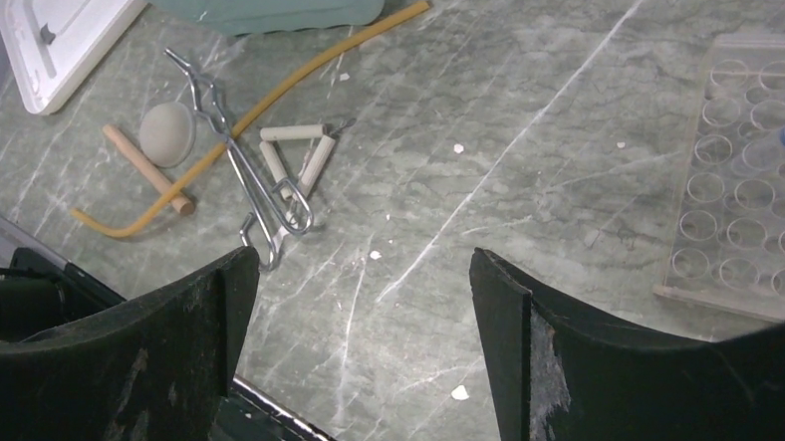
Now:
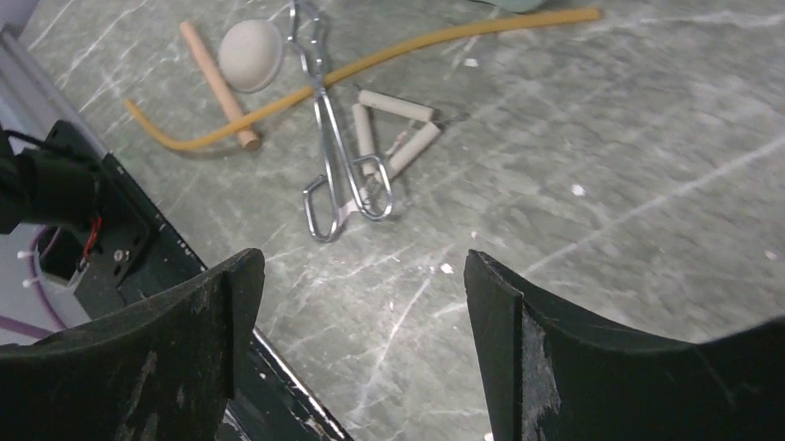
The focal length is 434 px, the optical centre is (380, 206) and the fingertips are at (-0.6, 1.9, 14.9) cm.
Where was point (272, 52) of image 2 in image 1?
[184, 125]
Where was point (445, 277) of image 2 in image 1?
[376, 262]
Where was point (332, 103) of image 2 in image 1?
[243, 149]
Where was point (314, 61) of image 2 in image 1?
[219, 120]
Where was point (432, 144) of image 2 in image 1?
[332, 154]
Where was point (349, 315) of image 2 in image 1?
[307, 328]
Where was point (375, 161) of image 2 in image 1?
[287, 184]
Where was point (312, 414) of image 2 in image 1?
[300, 434]
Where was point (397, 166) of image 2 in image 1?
[308, 182]
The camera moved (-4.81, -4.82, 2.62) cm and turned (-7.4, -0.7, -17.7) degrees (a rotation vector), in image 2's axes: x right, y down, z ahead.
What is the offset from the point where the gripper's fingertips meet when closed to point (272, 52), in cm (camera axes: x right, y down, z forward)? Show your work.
In image 1: (184, 125)
Lens distortion: small
Without the rotation = (184, 125) rotated by (7.4, 0.7, 17.7) degrees = (226, 9)
Disparity in x = 226 - 272 = -46 px
Pixels from centre = 226 - 380 = -154 px
Depth = (focal length * move right - pixels from centre * move ahead) / disparity = (434 * (-4.81) - (-154) * 2.62) / (-46) = (-2087.54 - (-403.48)) / (-46) = -1684.06 / (-46) = 36.6 cm
Right of the camera = (x - centre x) * depth / focal length = (272 - 380) * 36.6 / 434 = -9.1 cm
Down from the camera = (y - centre y) * depth / focal length = (52 - 206) * 36.6 / 434 = -13.0 cm
Offset = (right, down, depth) - fingertips = (-9.1, -13.0, 36.6) - (-0.6, 1.9, 14.9) = (-8.5, -14.9, 21.7) cm
Is that point where the fingertips would close? no
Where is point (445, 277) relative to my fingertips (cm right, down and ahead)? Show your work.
In image 1: (376, 262)
Lens distortion: small
Without the rotation = (376, 262) rotated by (7.4, 0.7, 17.7) degrees = (373, 203)
Disparity in y = 203 - 277 = -74 px
Pixels from centre = 203 - 206 = -3 px
Depth = (focal length * move down - pixels from centre * move ahead) / disparity = (434 * (-4.82) - (-3) * 2.62) / (-74) = (-2091.88 - (-7.86)) / (-74) = -2084.02 / (-74) = 28.2 cm
Right of the camera = (x - centre x) * depth / focal length = (445 - 380) * 28.2 / 434 = 4.2 cm
Down from the camera = (y - centre y) * depth / focal length = (277 - 206) * 28.2 / 434 = 4.6 cm
Offset = (right, down, depth) - fingertips = (4.2, 4.6, 28.2) - (-0.6, 1.9, 14.9) = (4.8, 2.7, 13.3) cm
Is that point where the fingertips would close? no
